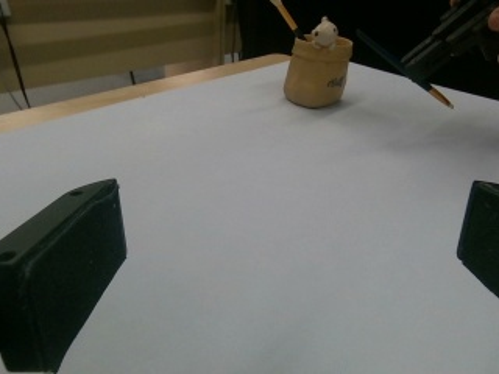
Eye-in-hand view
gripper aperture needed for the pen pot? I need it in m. about 0.074 metres
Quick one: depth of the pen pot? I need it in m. about 0.413 metres
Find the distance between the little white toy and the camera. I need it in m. about 0.381 metres
